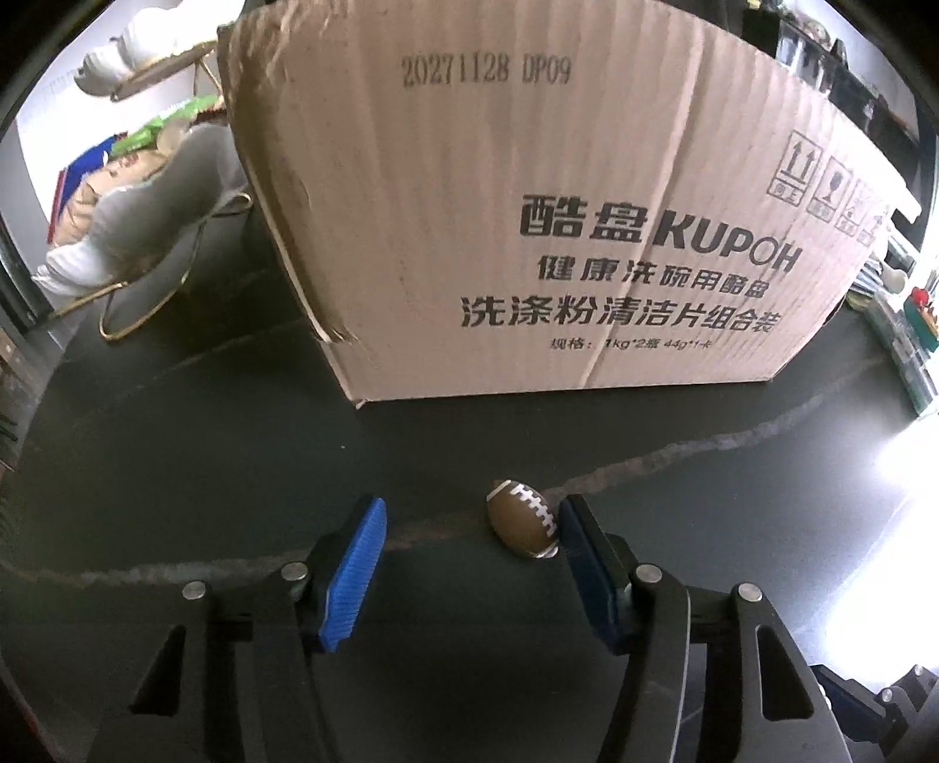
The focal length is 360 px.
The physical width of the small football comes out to 2.2 cm.
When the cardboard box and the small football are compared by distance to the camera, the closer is the cardboard box.
